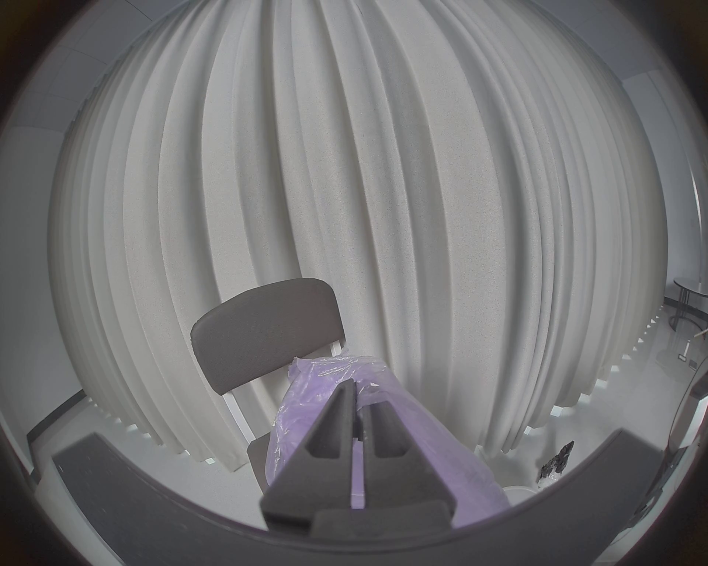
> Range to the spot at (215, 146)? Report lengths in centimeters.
About 40.3 cm from the camera.
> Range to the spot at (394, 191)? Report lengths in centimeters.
About 37.0 cm from the camera.
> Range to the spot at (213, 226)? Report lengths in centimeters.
About 45.5 cm from the camera.
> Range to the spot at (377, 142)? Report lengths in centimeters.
About 38.3 cm from the camera.
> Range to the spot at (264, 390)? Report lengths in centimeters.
About 55.1 cm from the camera.
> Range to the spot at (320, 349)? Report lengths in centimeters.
About 57.6 cm from the camera.
